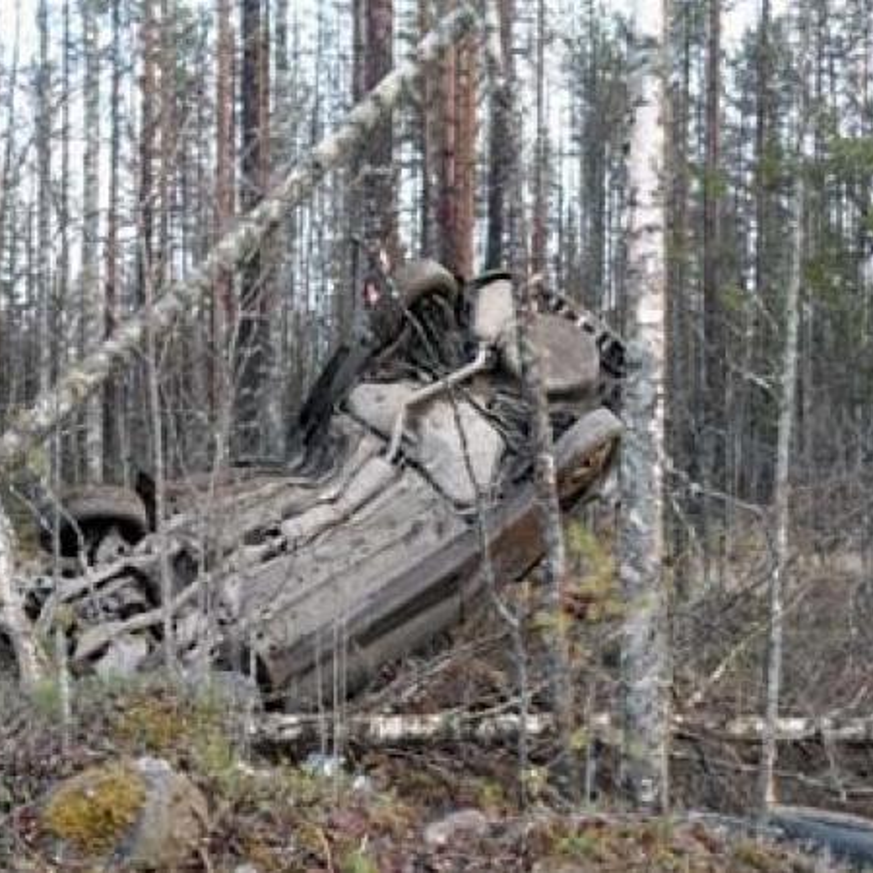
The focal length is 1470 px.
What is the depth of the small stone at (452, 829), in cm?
462.5
